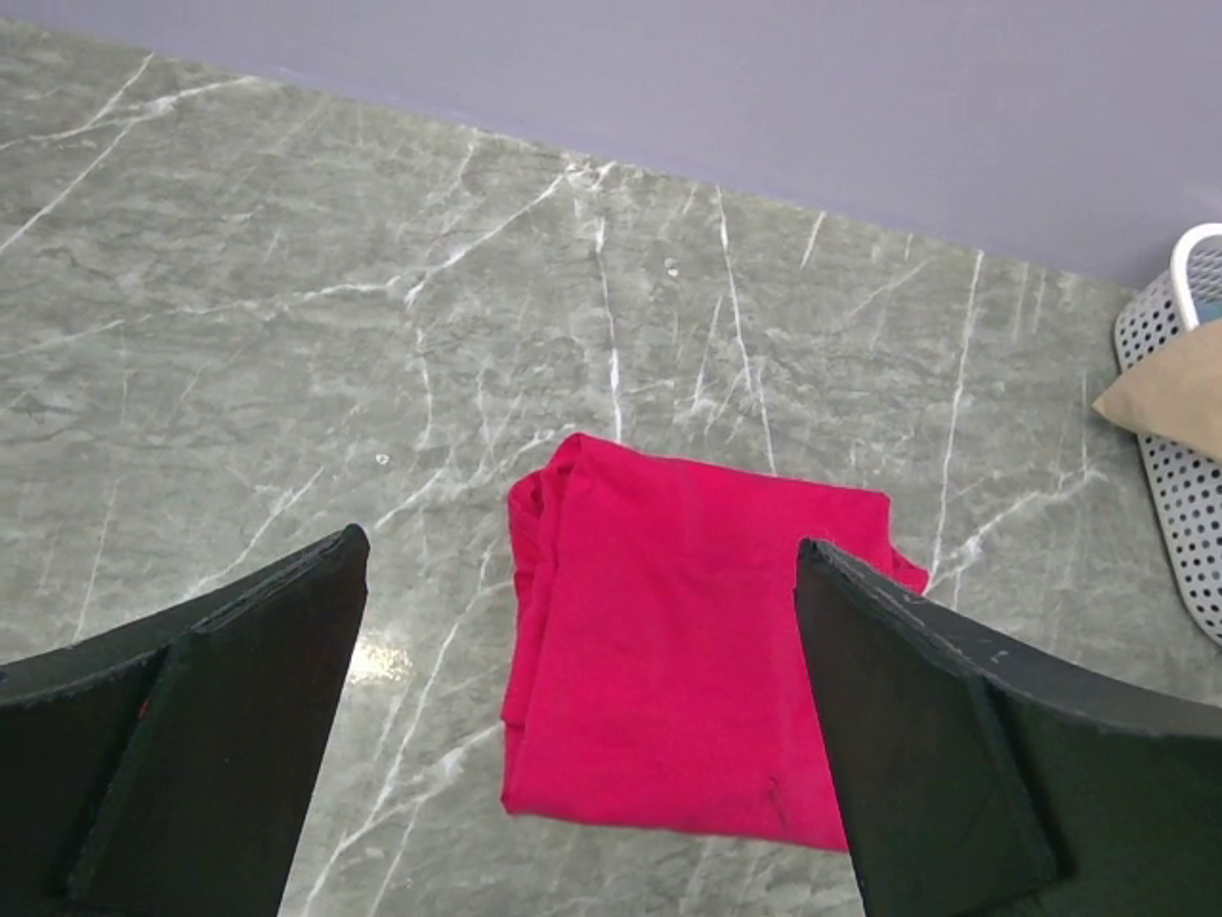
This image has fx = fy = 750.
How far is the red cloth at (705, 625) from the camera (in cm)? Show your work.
True size ≈ 21.3 cm
Edges: (678, 829), (727, 471)
Size in pixels = √((727 - 678)² + (829 - 471)²) = 361 px
Depth = focal length × true size / size in pixels = 750 × 21.3 / 361 = 44.3 cm
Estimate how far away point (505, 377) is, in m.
0.491
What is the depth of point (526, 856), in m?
0.395
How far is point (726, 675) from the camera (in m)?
0.423
